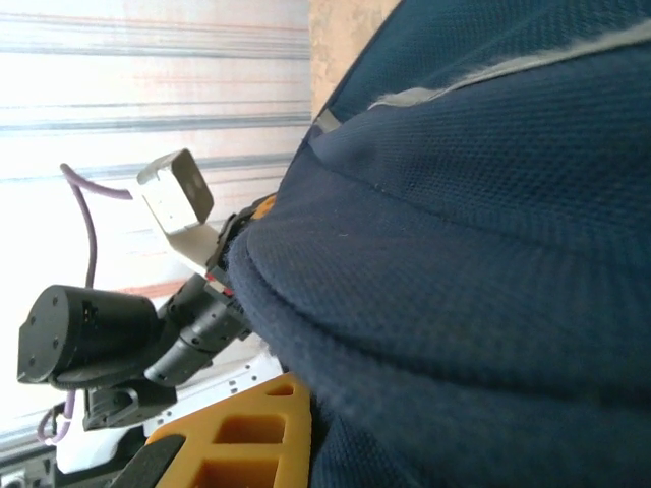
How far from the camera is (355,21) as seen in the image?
1.684 ft

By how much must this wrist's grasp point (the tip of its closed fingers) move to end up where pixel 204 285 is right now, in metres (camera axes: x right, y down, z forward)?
(-0.079, -0.009, 0.160)

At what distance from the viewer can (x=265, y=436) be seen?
7.3 cm

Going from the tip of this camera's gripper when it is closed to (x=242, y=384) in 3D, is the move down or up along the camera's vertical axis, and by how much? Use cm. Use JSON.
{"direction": "down", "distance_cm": 14.5}

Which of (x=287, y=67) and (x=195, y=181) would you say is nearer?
(x=195, y=181)

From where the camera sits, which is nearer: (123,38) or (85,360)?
(85,360)

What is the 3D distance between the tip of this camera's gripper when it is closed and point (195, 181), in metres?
0.182

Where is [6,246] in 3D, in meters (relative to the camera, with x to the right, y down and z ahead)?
(-0.511, 0.006, 0.626)

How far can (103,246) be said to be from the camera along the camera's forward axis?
686 mm

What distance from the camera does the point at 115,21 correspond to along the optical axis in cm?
58.9

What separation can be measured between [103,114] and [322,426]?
2.290 ft

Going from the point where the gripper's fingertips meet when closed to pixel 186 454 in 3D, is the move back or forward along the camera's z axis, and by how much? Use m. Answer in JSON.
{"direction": "back", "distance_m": 0.036}

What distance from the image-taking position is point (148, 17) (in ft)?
1.979

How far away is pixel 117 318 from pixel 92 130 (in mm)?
508

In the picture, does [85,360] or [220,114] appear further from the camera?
[220,114]

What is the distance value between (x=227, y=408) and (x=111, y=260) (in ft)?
2.380

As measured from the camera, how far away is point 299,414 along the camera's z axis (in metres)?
0.069

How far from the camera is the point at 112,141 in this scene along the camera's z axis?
2.095ft

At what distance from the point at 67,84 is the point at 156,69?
12.9 cm

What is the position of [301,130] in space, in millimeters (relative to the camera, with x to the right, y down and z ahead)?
(-49, -213, 755)

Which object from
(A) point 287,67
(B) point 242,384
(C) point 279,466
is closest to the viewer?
(C) point 279,466

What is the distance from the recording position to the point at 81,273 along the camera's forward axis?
687 millimetres

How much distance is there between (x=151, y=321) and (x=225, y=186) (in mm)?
505

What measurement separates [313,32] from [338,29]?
0.096 meters

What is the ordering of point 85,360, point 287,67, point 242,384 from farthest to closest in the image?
point 287,67 > point 242,384 > point 85,360

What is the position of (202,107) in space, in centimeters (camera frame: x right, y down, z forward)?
(-21.2, -23.1, 67.5)

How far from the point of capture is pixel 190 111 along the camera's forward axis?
0.670 m
